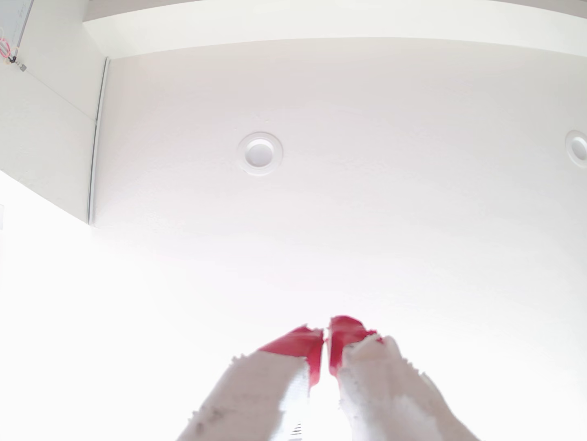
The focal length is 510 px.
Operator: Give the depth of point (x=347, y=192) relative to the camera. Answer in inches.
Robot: Maybe 24.5 inches.
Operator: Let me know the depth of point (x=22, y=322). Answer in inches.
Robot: I'd say 24.5 inches.
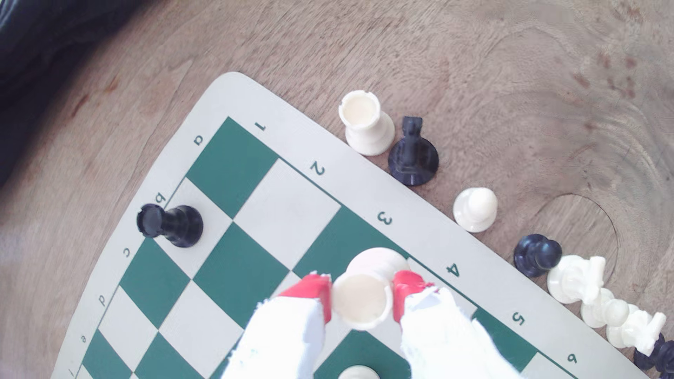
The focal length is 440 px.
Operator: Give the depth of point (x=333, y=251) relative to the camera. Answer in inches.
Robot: Maybe 7.3 inches.
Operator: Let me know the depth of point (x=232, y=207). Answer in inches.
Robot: I'd say 7.8 inches.
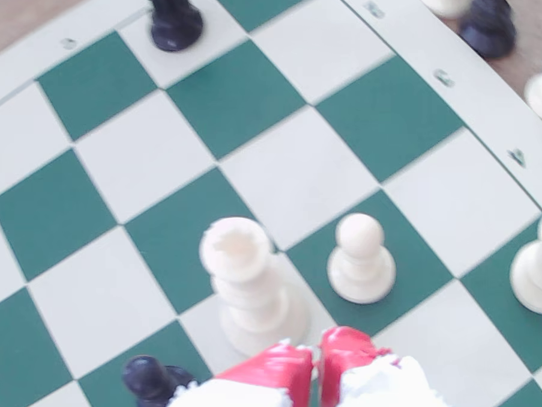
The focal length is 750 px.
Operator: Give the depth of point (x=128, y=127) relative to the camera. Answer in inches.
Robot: Maybe 9.8 inches.
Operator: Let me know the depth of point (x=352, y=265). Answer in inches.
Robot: I'd say 8.0 inches.
